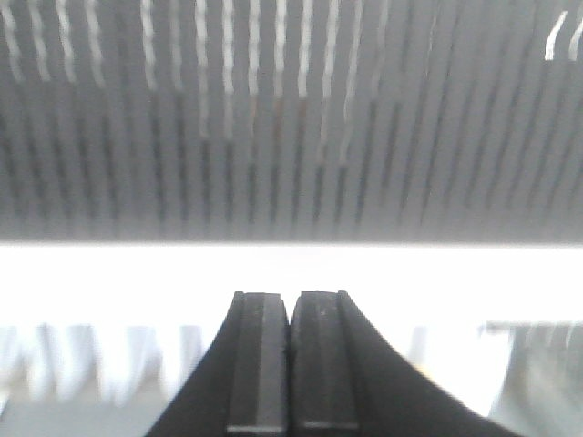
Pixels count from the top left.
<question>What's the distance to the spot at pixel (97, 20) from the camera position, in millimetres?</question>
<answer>270 millimetres.</answer>
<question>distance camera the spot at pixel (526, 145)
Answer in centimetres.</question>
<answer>32.1 centimetres.</answer>
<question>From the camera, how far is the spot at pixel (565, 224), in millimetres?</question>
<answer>355 millimetres.</answer>
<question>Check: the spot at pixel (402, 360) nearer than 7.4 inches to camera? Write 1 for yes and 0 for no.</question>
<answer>1</answer>
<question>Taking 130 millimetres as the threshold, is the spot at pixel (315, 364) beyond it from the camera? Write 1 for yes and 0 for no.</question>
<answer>0</answer>
